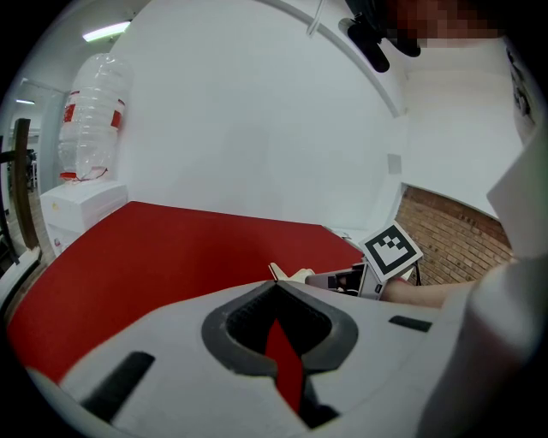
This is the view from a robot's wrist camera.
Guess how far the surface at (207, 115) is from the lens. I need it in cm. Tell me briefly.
Estimated at 43.1 cm.
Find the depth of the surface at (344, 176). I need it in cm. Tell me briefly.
About 87.9 cm from the camera.
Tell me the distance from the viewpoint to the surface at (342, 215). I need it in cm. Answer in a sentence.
It's about 103.1 cm away.
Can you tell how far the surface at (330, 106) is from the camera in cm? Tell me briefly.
Depth: 62.4 cm.
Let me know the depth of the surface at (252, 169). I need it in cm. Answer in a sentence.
The camera is 60.7 cm from the surface at (252, 169).
